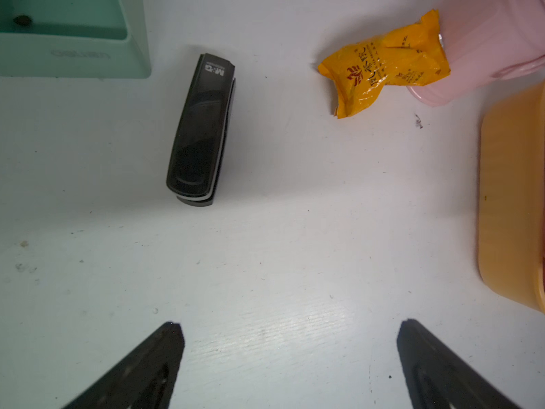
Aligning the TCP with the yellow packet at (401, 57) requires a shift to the right.
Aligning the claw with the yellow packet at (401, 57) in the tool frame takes 9.2 cm to the right and 10.3 cm up.
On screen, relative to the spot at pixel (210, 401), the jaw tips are higher.
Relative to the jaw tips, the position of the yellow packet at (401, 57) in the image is higher.
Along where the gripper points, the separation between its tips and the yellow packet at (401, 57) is 16.2 cm.
